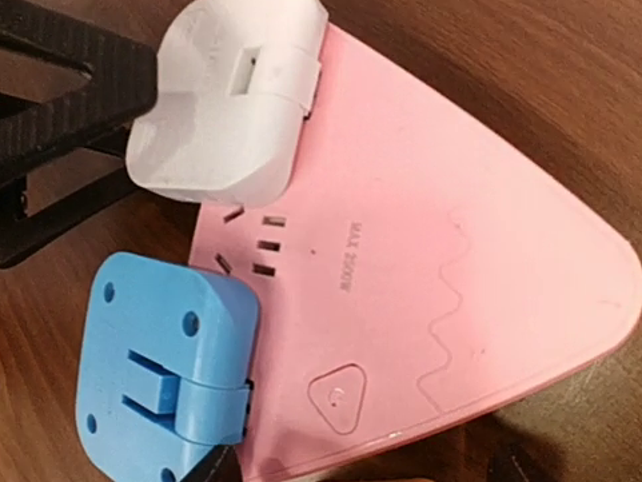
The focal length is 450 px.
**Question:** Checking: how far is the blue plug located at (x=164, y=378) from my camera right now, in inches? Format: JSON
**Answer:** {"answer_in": 4.0}

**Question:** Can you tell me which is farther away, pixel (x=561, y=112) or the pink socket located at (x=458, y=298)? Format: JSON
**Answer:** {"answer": "pixel (x=561, y=112)"}

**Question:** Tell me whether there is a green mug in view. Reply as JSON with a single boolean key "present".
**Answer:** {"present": false}

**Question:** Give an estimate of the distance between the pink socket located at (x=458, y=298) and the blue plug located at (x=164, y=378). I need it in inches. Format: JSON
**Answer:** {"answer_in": 2.7}

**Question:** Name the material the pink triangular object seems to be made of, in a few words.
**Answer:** smooth hard plastic

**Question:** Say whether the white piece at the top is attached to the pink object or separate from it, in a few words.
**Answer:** attached to it

